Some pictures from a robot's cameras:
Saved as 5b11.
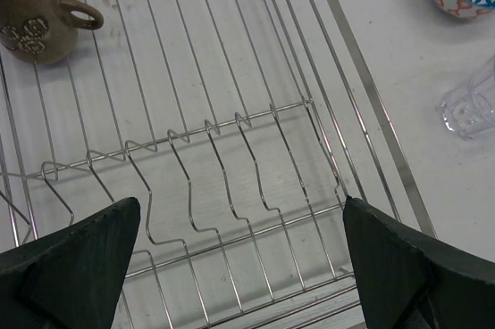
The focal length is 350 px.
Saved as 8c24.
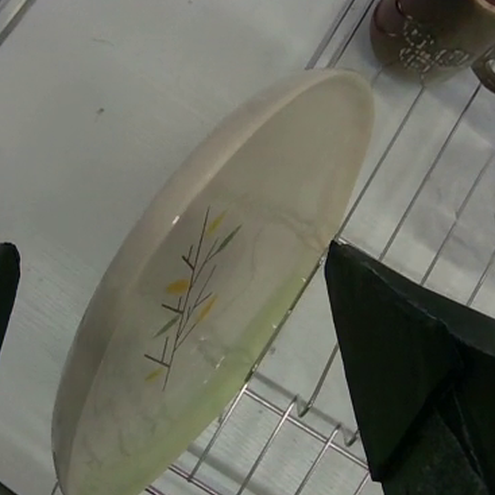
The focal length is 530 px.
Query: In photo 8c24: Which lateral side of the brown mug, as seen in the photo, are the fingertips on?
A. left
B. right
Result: A
